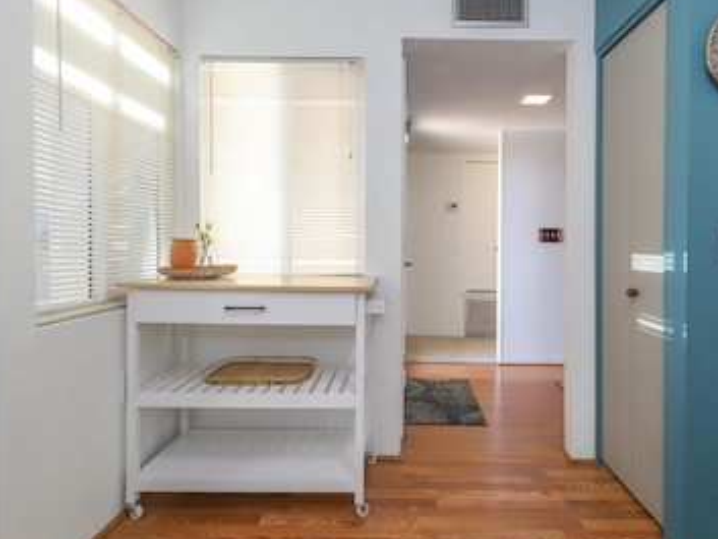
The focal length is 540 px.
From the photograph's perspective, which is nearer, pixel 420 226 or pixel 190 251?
pixel 190 251

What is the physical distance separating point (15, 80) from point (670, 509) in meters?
2.60

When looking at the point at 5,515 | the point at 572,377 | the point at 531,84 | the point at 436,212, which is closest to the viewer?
the point at 5,515

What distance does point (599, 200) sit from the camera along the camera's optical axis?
8.80 ft

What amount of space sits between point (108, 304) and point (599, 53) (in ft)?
8.40

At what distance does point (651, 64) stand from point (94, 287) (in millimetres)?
2376

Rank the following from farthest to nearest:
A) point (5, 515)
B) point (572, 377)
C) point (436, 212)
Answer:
point (436, 212) → point (572, 377) → point (5, 515)

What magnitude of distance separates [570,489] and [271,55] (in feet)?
8.50

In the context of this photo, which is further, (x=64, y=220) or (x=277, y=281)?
(x=277, y=281)

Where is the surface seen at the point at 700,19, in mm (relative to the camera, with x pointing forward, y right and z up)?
(1737, 1171, 856)

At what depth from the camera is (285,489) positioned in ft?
7.55

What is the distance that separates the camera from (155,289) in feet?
7.42

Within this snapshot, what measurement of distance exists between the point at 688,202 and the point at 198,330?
2299mm

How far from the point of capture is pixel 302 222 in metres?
2.91

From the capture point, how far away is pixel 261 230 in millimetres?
2922

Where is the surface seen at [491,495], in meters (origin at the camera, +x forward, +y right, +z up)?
(2.48, 0.62, -1.03)

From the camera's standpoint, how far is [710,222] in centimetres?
176

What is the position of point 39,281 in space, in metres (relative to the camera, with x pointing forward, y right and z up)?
(1.85, -1.03, -0.04)

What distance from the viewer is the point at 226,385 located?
2410 millimetres

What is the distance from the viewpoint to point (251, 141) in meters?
2.90

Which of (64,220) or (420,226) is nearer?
(64,220)

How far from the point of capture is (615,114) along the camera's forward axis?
247 cm

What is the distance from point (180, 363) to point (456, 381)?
7.92ft
